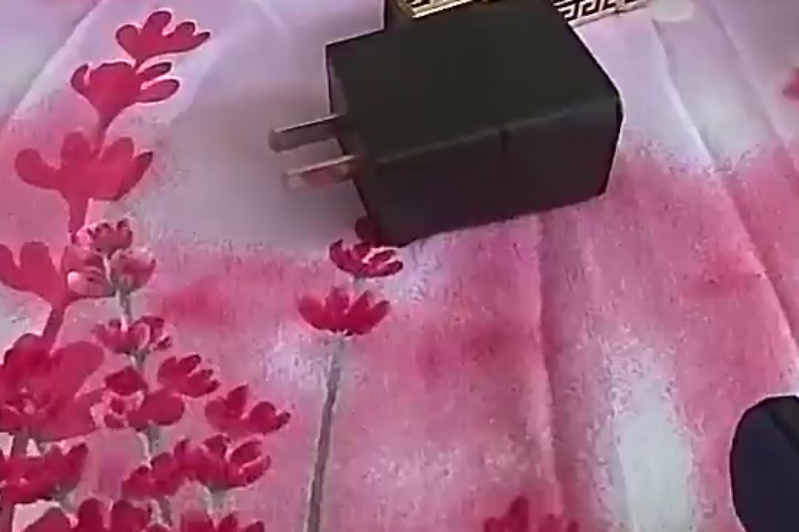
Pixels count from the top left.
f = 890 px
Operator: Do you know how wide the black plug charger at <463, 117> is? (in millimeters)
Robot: Something like 55 millimeters.
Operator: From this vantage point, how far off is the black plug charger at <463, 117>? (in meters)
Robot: Close to 0.167 meters.
